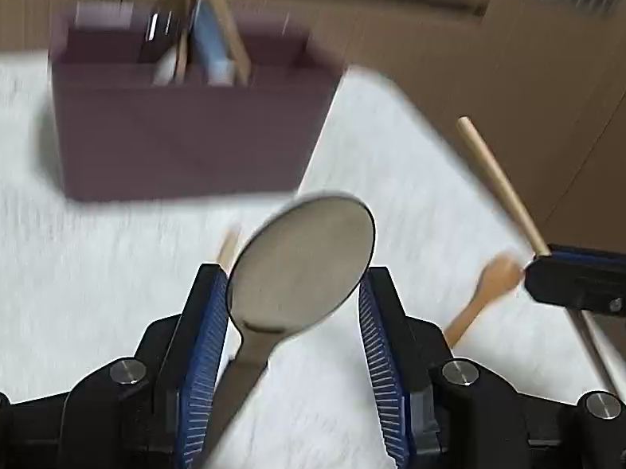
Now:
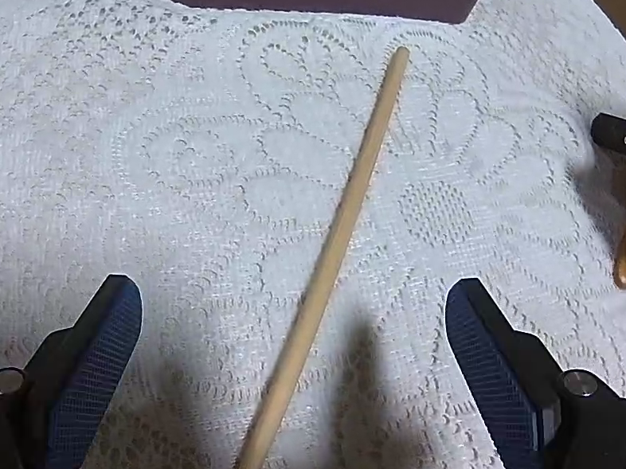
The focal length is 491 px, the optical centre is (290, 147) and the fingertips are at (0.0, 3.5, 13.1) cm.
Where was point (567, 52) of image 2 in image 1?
[395, 198]
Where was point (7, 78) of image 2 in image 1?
out of view
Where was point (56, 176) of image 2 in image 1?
out of view
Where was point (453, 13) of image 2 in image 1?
[284, 190]
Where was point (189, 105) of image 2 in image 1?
[78, 289]
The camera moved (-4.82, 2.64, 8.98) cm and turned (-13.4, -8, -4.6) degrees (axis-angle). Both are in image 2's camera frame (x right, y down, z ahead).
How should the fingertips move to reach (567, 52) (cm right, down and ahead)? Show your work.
Same point in image 1: (395, 198)
Lens distortion: too large to triangulate
Depth by eye ≈ 29.2 cm
Right of the camera ≈ 18.9 cm
Down from the camera ≈ -6.5 cm
From the fingertips = (right, down, depth) − fingertips = (18.9, -6.5, 29.2) − (0.0, 3.5, 13.1) = (18.9, -10.0, 16.1) cm
Would the fingertips close on that exact spot? no
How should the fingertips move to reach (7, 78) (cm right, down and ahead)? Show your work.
Same point in image 1: out of view, so can't triangulate
Depth by eye ≈ 18.2 cm
Right of the camera ≈ -12.0 cm
Down from the camera ≈ -2.9 cm
From the fingertips = (right, down, depth) − fingertips = (-12.0, -2.9, 18.2) − (0.0, 3.5, 13.1) = (-12.0, -6.4, 5.1) cm
Would the fingertips close on that exact spot? no
